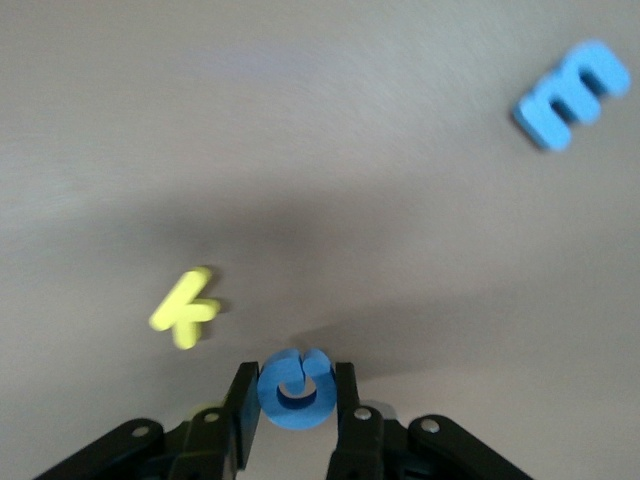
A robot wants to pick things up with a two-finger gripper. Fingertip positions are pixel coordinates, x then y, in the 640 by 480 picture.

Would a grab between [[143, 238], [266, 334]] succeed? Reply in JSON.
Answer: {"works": true}

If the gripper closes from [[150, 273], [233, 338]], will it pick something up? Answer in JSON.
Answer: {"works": true}

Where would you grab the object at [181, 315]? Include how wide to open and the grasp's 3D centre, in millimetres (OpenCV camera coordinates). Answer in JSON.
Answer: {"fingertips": [[152, 275], [231, 333]], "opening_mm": 43, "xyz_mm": [-57, 28, 170]}

